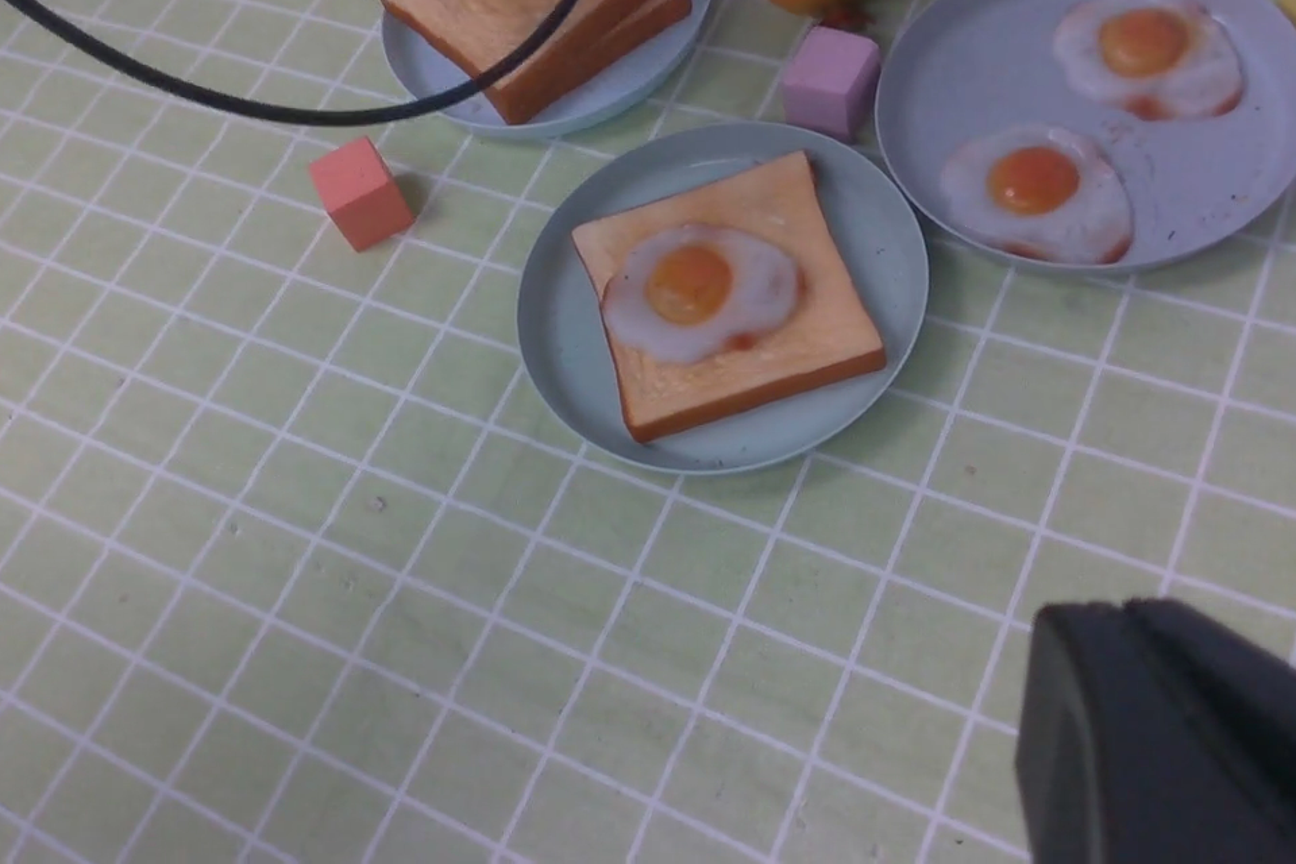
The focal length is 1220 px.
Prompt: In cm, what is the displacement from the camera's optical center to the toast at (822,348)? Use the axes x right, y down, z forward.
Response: (8.5, -2.2, 52.4)

